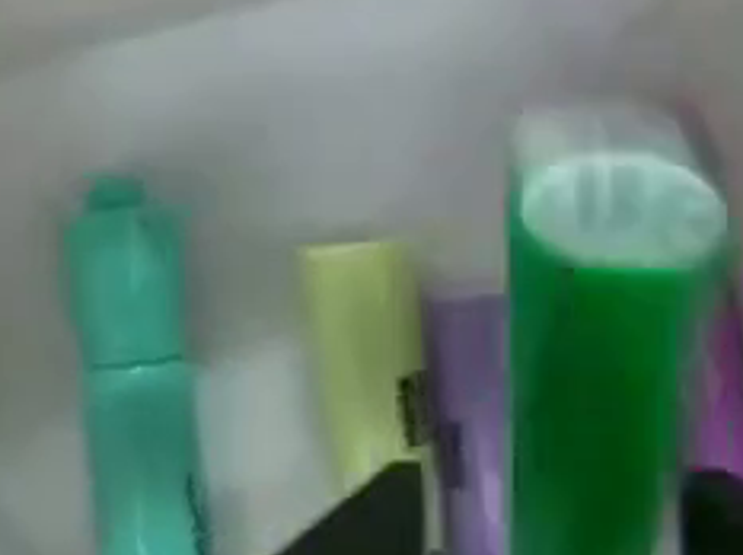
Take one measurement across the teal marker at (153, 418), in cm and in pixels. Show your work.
Actual size ≈ 1.5 cm
Opposite edges: (89, 424), (193, 415)
Size in the image = √((193 - 89)² + (424 - 415)²) = 104 px
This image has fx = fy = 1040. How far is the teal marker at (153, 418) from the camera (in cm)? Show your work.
Distance from the camera = focal length × actual size / size in the image = 1040 × 1.5 / 104 = 15.0 cm
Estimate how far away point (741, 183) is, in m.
0.156
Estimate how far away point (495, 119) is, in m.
0.174
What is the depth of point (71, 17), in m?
0.148
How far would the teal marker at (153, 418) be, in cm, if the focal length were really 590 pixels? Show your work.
Distance from the camera = focal length × actual size / size in the image = 590 × 1.5 / 104 = 8.5 cm
